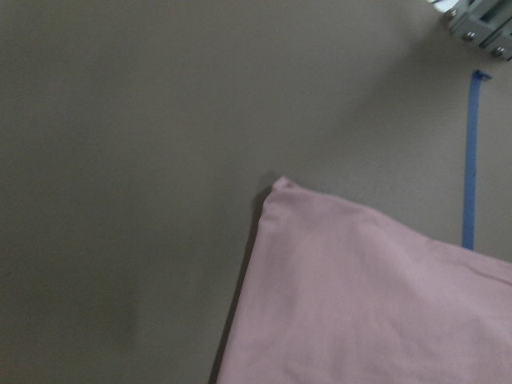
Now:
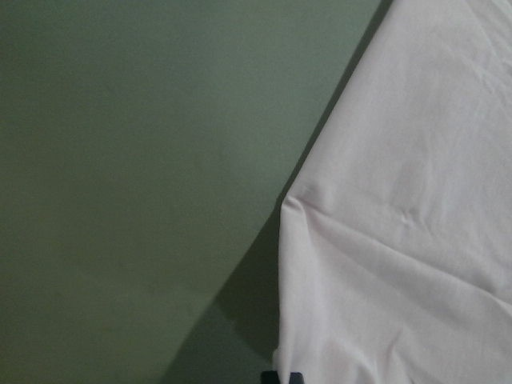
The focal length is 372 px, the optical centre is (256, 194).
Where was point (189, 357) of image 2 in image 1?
out of view
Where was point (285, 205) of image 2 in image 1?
out of view
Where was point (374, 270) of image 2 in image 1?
out of view
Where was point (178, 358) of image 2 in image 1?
out of view
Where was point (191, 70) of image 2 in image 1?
out of view
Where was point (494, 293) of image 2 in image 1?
out of view
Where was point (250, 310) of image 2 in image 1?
out of view
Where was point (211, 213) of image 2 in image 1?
out of view
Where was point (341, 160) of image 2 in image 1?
out of view
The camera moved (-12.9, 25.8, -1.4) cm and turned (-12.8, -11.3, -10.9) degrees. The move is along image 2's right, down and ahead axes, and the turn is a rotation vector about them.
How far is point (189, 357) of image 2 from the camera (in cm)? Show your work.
Match in image 1: out of view, so can't triangulate
Estimated depth ≈ 19.8 cm
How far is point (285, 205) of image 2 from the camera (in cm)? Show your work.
Match in image 1: out of view, so can't triangulate
Estimated depth ≈ 20.5 cm
